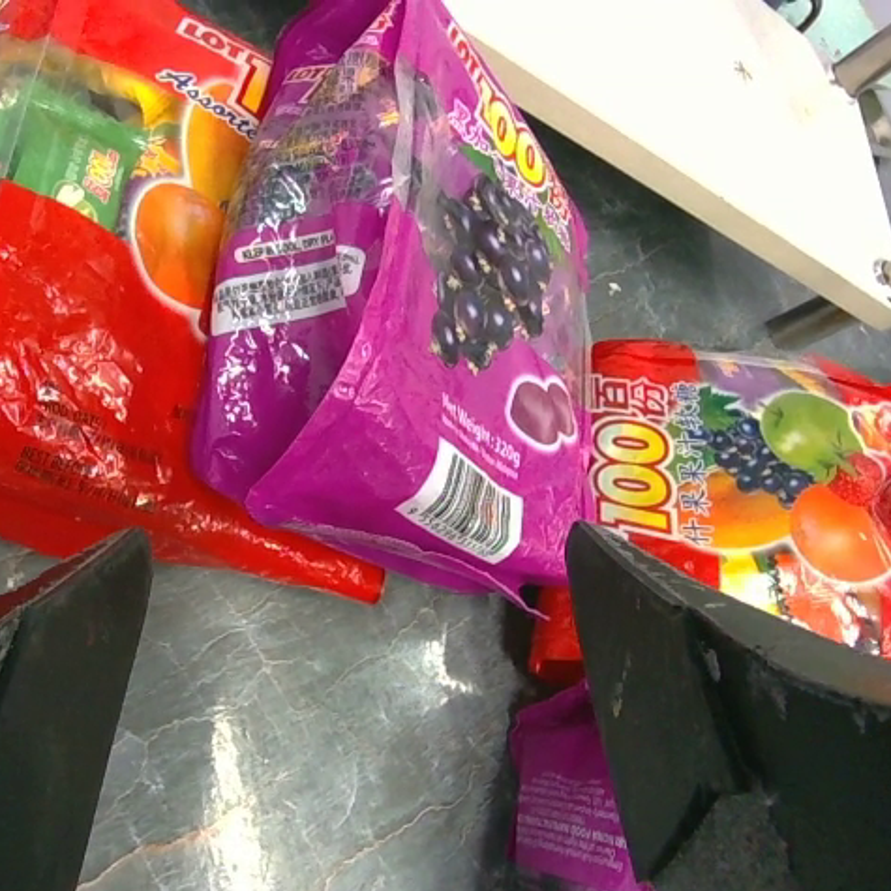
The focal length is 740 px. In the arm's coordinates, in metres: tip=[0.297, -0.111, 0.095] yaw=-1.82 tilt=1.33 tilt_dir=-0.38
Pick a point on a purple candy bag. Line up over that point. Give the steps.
Purple candy bag: at (569, 843)
Spot straight below the gripper: (220, 621)
Gap right in the picture ~ 0.094 m
Gap up in the picture ~ -0.061 m
Picture right, in the arm's axes = (cos(yaw), sin(yaw)) = (cos(-1.82), sin(-1.82)) = (-0.247, -0.969)
Picture up, in the arm's axes = (-sin(yaw), cos(yaw)) = (0.969, -0.247)
Move = gap right * picture right + gap up * picture up = 0.094 * (-0.247, -0.969) + (-0.061) * (0.969, -0.247) = (-0.082, -0.076) m
New position = tip + move = (0.297, -0.111) + (-0.082, -0.076) = (0.215, -0.187) m
Distance to move = sqrt((-0.082)**2 + (-0.076)**2) = 0.112 m
Lined up to begin with (within 0.02 m)? 0.112 >= 0.02, so no
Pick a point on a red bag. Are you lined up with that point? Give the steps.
Red bag: at (64, 295)
Spot straight below the gripper: (220, 621)
Gap right in the picture ~ -0.062 m
Gap up in the picture ~ 0.056 m
Picture right, in the arm's axes = (cos(yaw), sin(yaw)) = (cos(-1.82), sin(-1.82)) = (-0.247, -0.969)
Picture up, in the arm's axes = (-sin(yaw), cos(yaw)) = (0.969, -0.247)
Move = gap right * picture right + gap up * picture up = -0.062 * (-0.247, -0.969) + 0.056 * (0.969, -0.247) = (0.070, 0.046) m
New position = tip + move = (0.297, -0.111) + (0.070, 0.046) = (0.367, -0.065) m
Distance to move = sqrt(0.070**2 + 0.046**2) = 0.084 m
Lined up (within 0.02 m)? 0.084 >= 0.02, so no
